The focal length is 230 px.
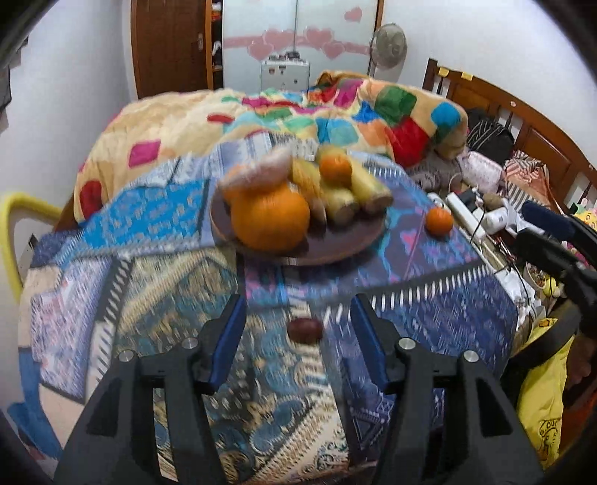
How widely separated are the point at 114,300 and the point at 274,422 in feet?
0.604

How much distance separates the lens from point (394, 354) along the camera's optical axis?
70 millimetres

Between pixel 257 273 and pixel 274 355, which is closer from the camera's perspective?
pixel 274 355

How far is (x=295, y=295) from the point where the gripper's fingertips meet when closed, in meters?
0.057

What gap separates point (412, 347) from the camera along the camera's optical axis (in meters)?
0.070

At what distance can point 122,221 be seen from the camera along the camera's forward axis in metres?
0.240

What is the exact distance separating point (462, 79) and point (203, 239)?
1.641 m

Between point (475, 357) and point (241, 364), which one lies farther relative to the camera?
point (241, 364)

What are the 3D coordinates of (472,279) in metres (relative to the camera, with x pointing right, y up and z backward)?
(0.192, -0.043, -0.198)

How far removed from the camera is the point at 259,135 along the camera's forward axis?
44.0cm

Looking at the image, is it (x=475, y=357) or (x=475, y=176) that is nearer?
(x=475, y=357)

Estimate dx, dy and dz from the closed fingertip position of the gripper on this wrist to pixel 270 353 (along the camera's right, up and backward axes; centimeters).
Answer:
(-2.1, -4.6, -2.0)

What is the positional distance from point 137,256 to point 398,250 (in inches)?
11.15

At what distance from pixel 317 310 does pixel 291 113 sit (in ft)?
2.075

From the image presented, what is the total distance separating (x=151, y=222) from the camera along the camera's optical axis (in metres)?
0.241

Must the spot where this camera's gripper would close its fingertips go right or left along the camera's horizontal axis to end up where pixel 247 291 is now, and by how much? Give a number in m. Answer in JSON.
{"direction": "left", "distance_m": 0.043}

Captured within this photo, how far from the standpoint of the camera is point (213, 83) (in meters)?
1.518

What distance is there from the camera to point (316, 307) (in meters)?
0.179

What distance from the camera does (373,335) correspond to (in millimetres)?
81

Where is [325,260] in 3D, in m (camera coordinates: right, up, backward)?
(0.022, -0.016, -0.185)

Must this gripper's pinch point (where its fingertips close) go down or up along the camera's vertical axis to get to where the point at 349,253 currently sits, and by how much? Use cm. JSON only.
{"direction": "up", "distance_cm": 2.4}

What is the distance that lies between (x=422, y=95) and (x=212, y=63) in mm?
1737

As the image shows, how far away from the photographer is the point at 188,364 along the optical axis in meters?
0.062

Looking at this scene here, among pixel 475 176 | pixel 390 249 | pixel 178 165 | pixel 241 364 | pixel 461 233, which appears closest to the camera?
pixel 241 364

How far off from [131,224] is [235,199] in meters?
0.173

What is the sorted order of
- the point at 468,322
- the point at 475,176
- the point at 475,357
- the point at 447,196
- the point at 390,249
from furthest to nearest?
the point at 475,176 → the point at 447,196 → the point at 390,249 → the point at 468,322 → the point at 475,357

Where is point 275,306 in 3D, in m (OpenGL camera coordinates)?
(-0.019, -0.053, -0.178)
